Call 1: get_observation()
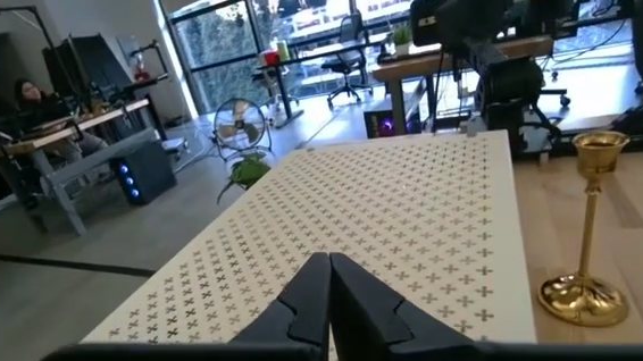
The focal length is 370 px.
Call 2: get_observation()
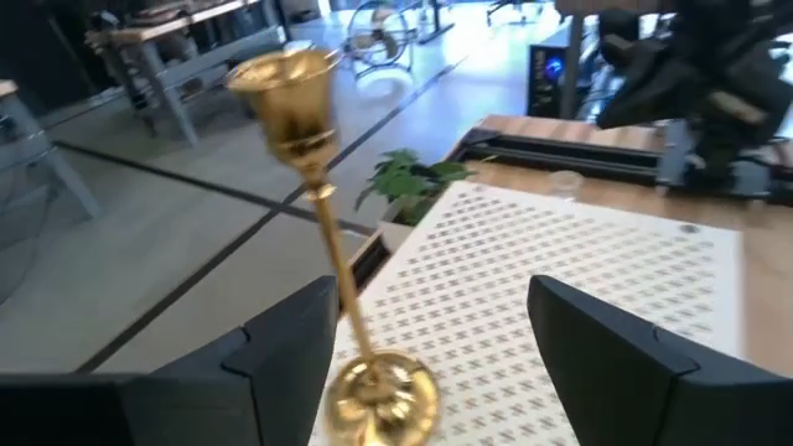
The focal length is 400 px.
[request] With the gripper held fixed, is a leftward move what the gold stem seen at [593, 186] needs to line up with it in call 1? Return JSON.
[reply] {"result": true}
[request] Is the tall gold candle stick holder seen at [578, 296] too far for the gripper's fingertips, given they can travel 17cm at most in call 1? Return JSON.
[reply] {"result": true}
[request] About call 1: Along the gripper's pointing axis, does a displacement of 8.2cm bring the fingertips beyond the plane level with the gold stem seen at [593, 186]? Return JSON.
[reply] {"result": false}
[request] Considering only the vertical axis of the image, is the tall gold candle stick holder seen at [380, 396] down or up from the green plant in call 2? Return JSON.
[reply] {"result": "down"}
